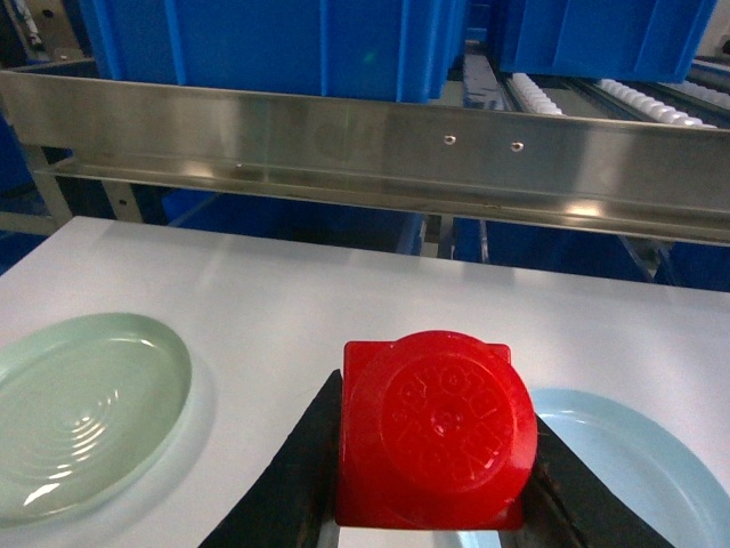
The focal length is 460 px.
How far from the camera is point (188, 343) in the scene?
413 millimetres

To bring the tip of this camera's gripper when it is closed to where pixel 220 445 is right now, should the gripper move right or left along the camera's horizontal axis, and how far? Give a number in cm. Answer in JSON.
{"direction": "left", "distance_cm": 12.1}

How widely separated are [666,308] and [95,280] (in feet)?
1.952

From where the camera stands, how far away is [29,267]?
0.495 metres

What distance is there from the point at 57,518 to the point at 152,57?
37.2 cm

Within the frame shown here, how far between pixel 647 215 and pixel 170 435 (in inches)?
17.26

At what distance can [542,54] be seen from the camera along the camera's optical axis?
789 mm

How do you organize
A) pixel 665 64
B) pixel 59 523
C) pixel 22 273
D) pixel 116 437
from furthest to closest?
1. pixel 665 64
2. pixel 22 273
3. pixel 116 437
4. pixel 59 523

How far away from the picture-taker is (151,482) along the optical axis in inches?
12.35

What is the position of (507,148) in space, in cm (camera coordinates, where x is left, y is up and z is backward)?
(-11.6, 11.6, -39.2)

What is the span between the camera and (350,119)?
39.7 cm

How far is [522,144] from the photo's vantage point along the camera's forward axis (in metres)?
0.388

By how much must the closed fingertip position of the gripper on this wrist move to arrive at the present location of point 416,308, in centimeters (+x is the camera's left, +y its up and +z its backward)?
(-3.5, -0.3, -35.4)

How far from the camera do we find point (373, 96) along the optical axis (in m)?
0.393

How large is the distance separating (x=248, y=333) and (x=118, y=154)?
0.245 m

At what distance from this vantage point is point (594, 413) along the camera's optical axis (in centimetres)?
35.6

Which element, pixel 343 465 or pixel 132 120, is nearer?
pixel 343 465

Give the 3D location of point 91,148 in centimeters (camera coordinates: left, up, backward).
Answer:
(28.2, 13.5, -45.7)

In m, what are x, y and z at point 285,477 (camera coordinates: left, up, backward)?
(0.012, -0.028, -0.065)

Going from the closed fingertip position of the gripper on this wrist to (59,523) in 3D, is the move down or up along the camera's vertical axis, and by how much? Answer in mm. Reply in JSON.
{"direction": "down", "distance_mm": 131}

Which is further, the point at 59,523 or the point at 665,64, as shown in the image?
the point at 665,64

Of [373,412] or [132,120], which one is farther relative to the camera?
[132,120]

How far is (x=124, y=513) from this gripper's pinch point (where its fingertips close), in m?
0.291

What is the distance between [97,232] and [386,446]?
59.1 centimetres

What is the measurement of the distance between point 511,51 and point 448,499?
883 mm

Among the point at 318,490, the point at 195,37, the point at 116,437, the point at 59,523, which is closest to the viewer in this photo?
the point at 318,490

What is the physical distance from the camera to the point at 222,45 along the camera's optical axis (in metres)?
0.392
